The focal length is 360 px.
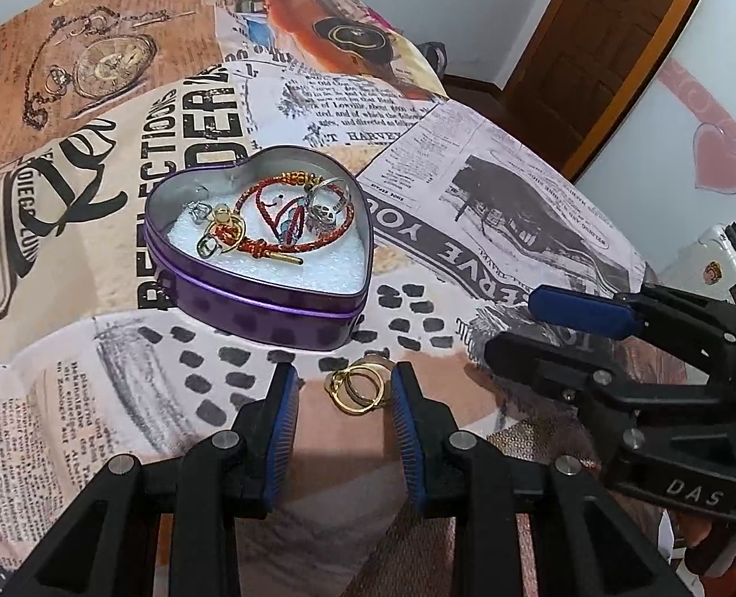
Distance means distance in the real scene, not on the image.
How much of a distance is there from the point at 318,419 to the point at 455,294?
9.6cm

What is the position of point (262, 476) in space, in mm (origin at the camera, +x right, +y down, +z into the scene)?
(-24, 41, 71)

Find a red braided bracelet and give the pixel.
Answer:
(286,224)

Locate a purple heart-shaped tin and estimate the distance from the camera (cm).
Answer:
[252, 310], 12.3 cm

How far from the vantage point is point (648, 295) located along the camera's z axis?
14.5 centimetres

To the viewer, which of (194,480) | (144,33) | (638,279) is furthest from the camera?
(144,33)

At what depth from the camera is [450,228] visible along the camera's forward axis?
20.9cm

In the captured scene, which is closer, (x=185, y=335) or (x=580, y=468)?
(x=580, y=468)

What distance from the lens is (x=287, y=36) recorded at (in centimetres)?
46.3

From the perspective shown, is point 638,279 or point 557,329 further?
point 638,279

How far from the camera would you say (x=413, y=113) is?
288 mm

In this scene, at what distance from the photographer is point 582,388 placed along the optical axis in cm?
10.0

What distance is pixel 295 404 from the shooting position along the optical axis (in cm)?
11.2

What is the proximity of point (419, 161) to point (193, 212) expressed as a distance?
170 mm

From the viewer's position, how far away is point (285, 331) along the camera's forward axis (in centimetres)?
13.1

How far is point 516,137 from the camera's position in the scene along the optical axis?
5.617 feet

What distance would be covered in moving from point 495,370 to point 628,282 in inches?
7.68

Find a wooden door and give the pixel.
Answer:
[627,29]

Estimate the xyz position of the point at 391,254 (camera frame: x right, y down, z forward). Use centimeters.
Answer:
(1.2, -2.3, 18.7)

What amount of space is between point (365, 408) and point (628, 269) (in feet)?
0.865
